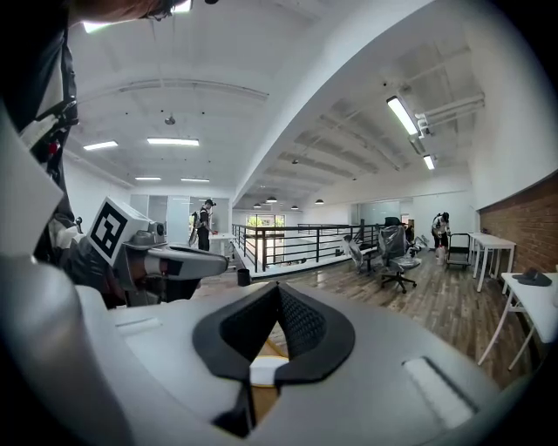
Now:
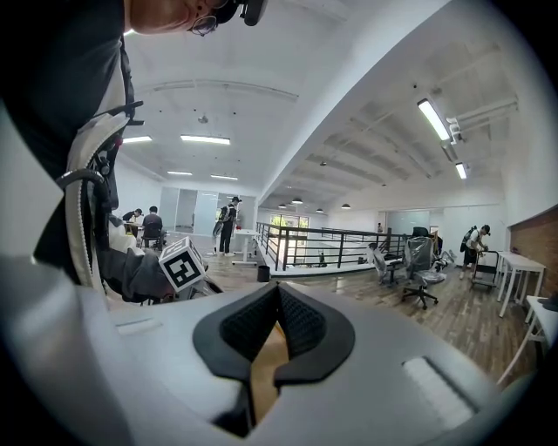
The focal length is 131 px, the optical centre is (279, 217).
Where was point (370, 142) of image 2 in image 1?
[339, 139]
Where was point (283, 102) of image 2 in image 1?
[253, 100]
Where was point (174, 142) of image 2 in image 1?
[141, 146]
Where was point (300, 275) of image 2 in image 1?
[281, 274]
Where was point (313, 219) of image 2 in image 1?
[289, 217]
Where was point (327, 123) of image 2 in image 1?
[297, 121]
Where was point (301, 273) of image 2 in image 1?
[281, 271]
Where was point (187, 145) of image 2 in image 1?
[155, 148]
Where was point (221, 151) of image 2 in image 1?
[190, 152]
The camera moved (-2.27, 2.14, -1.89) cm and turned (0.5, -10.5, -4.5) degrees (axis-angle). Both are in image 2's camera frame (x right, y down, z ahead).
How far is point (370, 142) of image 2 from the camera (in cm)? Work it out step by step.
Match in image 1: (339, 139)
Lens distortion: too large to triangulate
Depth by eye ≈ 295.1 cm
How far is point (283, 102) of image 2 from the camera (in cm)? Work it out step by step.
Match in image 1: (253, 100)
Lens distortion: too large to triangulate
Depth by eye ≈ 223.7 cm
